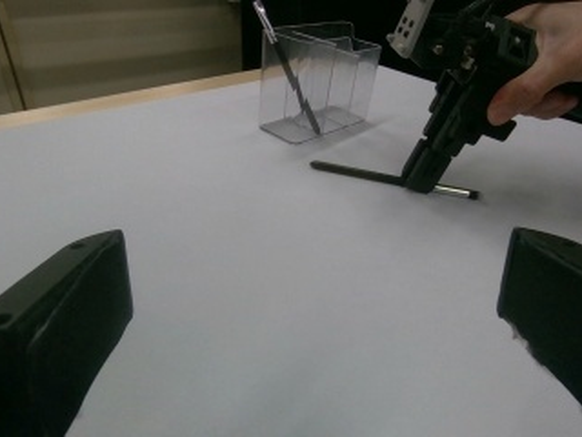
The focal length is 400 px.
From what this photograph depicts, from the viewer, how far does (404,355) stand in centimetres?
21.0

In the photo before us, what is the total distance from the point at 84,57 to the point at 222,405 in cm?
153.0

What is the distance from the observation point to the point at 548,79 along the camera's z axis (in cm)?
27.2

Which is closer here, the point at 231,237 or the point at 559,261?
the point at 559,261

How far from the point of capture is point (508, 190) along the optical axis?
37.3cm

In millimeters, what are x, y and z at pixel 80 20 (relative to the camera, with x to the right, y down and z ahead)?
(-714, -671, 1304)

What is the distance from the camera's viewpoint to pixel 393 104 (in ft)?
1.771

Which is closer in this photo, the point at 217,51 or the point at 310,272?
the point at 310,272

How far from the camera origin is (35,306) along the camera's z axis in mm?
59

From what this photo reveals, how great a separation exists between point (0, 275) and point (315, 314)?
185 millimetres

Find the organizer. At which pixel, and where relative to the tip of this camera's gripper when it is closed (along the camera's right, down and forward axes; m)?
(322, 81), offset (0.026, -0.142, 0.273)

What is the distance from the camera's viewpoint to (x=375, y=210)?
0.322 metres

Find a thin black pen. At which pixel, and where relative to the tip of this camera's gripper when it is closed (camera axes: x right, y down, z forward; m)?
(368, 173), offset (0.065, -0.048, 0.249)

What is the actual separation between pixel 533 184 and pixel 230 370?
0.345 m

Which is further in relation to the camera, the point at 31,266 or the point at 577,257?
the point at 31,266

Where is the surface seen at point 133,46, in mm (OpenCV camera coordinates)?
(-593, -647, 1456)

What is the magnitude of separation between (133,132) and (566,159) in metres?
0.465

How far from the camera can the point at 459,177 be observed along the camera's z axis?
0.383m

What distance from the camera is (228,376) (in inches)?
7.43
